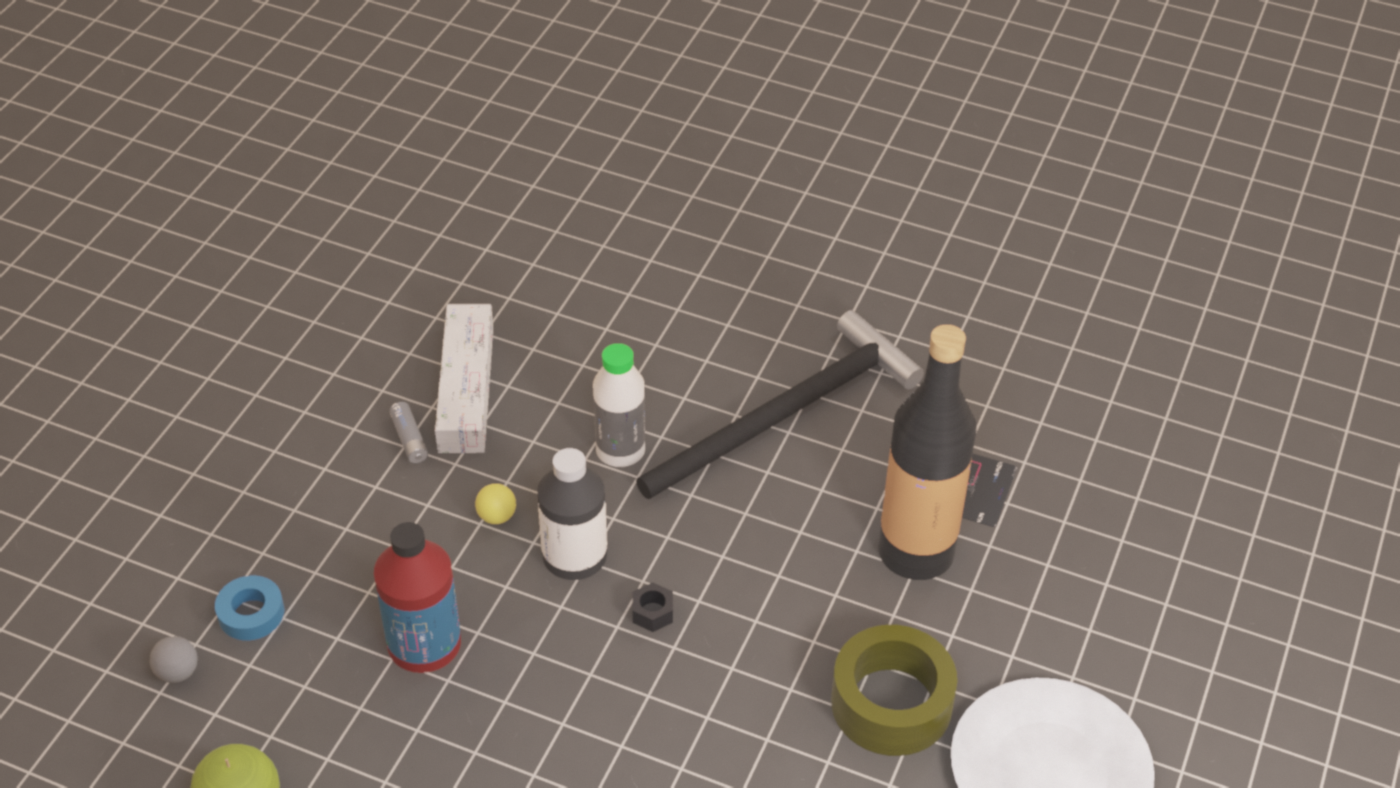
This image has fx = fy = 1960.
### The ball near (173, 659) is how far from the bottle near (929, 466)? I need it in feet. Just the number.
2.3

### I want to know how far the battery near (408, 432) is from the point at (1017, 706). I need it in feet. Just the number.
2.2

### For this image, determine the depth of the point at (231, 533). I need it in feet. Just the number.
6.4

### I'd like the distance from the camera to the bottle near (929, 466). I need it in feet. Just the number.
5.9

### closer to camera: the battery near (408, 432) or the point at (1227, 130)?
battery near (408, 432)

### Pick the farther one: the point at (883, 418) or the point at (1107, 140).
point at (1107, 140)

